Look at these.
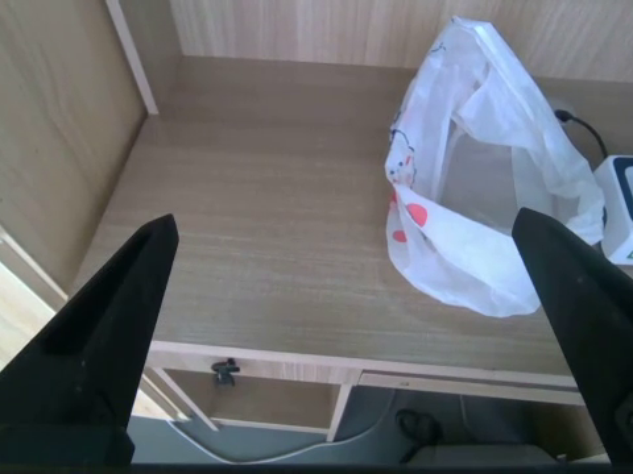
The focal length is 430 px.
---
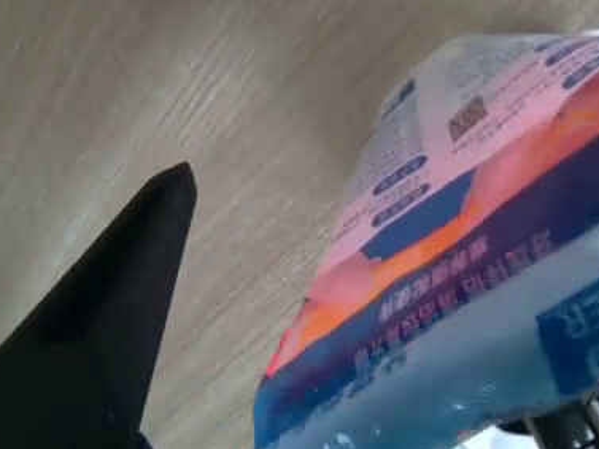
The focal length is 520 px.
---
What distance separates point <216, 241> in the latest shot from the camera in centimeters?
about 26.4 cm

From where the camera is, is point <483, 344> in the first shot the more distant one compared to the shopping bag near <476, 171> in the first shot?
nope

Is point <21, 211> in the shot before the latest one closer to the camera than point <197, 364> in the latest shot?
nope

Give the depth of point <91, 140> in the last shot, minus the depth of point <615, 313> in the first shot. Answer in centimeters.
17.2 cm

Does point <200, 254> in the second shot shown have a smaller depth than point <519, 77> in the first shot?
yep

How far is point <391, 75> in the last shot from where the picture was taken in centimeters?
about 20.3 cm

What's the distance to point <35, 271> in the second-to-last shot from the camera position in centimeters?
about 42.4 cm

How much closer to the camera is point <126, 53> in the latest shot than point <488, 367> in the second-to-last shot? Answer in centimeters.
17.3 cm

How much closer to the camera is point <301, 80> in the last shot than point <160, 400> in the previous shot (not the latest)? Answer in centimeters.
60.1 cm

